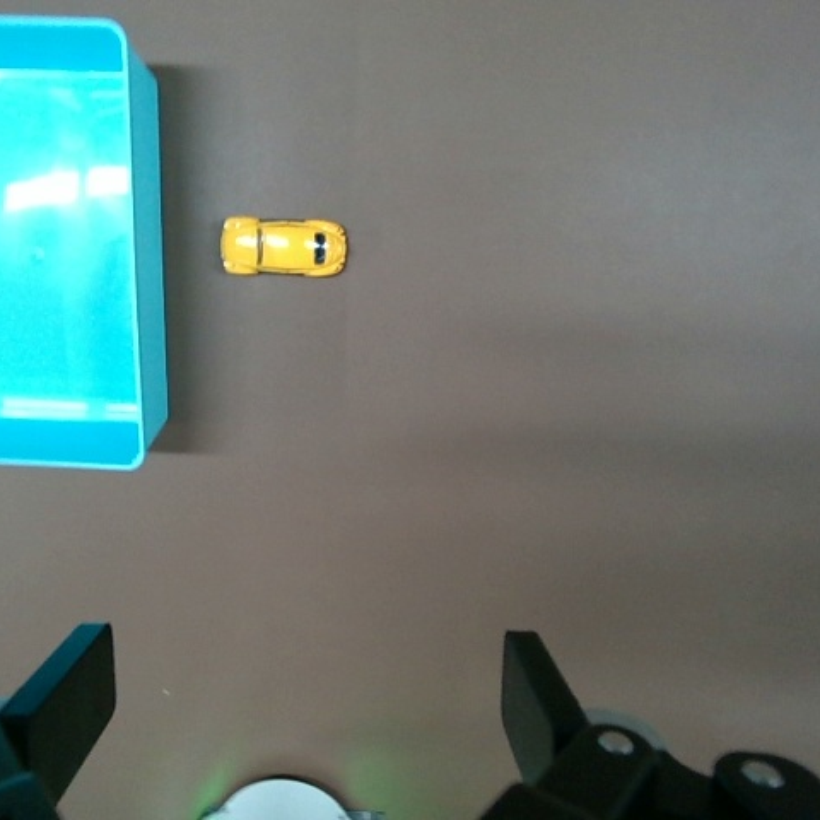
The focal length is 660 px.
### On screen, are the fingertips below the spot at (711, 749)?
No.

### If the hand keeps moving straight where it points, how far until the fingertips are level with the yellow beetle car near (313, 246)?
~39.5 cm.

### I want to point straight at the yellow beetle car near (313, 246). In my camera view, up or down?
Up.

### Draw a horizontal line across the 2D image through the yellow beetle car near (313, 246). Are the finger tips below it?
Yes.

